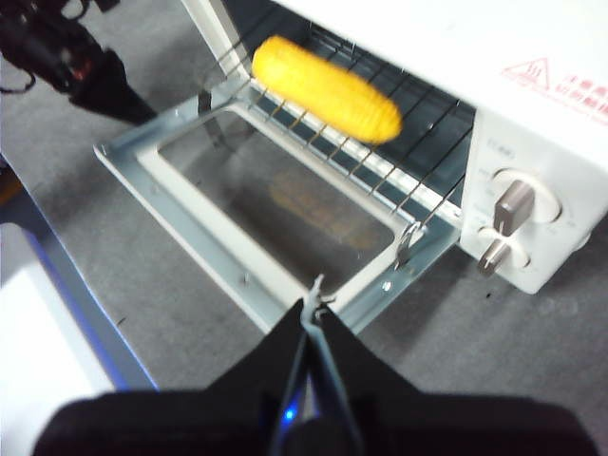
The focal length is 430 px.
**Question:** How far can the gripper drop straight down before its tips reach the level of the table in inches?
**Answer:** I'd estimate 9.4 in.

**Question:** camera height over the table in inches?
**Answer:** It's 14.5 in up.

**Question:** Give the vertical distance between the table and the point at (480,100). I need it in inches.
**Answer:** Its height is 7.8 in.

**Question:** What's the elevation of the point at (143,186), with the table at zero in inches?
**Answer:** Its height is 2.4 in.

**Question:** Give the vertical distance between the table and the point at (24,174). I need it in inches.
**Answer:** It's 0.0 in up.

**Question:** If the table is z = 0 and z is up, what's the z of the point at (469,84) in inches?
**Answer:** It's 7.9 in up.

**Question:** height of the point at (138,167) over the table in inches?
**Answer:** It's 2.3 in up.

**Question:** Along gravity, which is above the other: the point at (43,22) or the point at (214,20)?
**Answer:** The point at (43,22) is higher.

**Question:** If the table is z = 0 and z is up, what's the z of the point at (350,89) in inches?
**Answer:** It's 4.5 in up.

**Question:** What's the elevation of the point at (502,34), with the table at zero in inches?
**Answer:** It's 8.0 in up.

